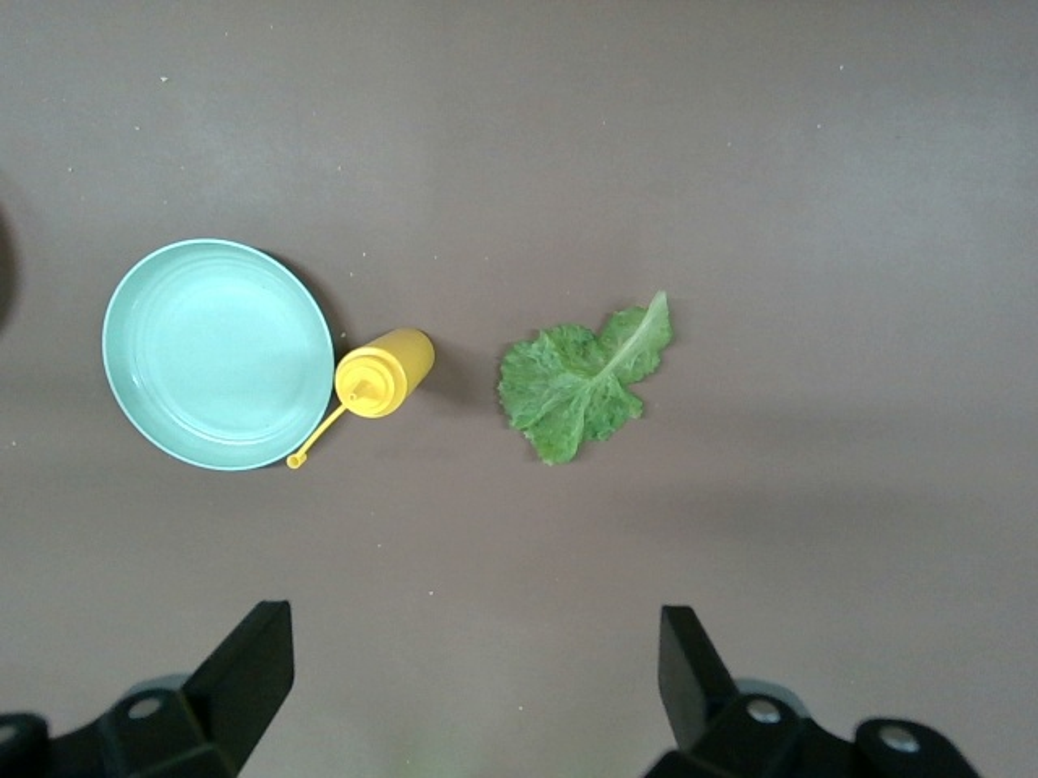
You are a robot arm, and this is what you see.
Let's figure out how wide the mint-green plate is.
(A) 19.7 cm
(B) 11.4 cm
Answer: (A)
which of the green lettuce leaf and the yellow squeeze bottle does the camera see from farther away
(A) the green lettuce leaf
(B) the yellow squeeze bottle
Answer: (A)
Estimate depth: the mint-green plate.
(A) 54.5 cm
(B) 32.5 cm
Answer: (A)
